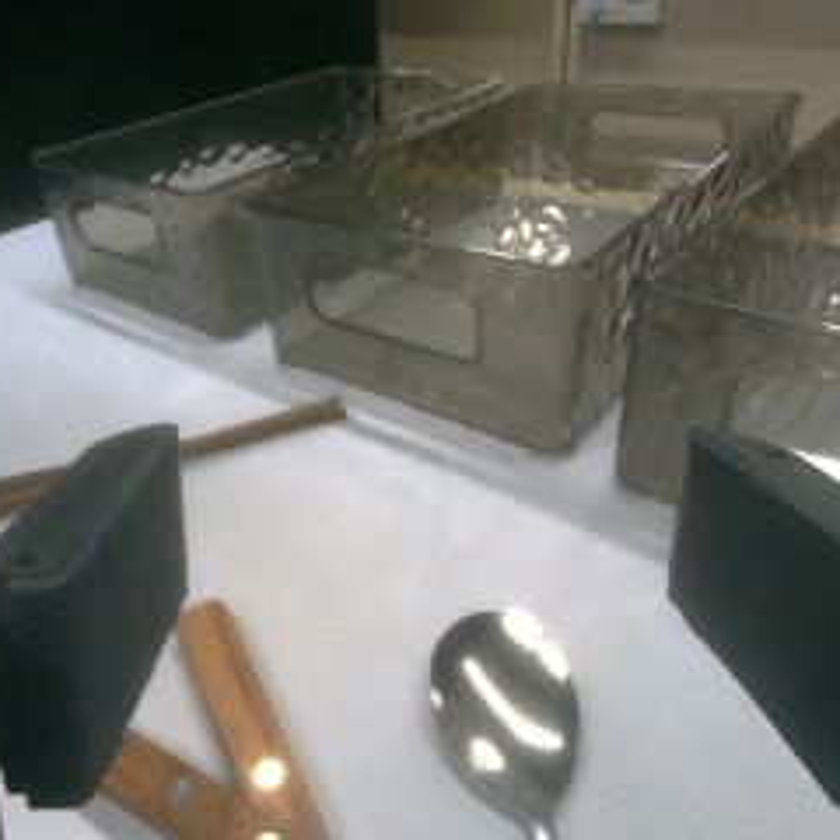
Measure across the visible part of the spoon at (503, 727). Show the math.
Actual size ≈ 3.2 cm
Endpoints: (447, 735), (575, 719)
Size in the image = √((575 − 447)² + (735 − 719)²) = 129 px
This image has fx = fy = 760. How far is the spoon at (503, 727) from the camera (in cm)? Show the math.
Depth = focal length × actual size ÷ size in the image = 760 × 3.2 ÷ 129 = 18.9 cm
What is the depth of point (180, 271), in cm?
37.8
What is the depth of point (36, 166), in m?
0.421
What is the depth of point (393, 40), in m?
1.476
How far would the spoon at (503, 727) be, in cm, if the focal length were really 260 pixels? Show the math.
Depth = focal length × actual size ÷ size in the image = 260 × 3.2 ÷ 129 = 6.4 cm
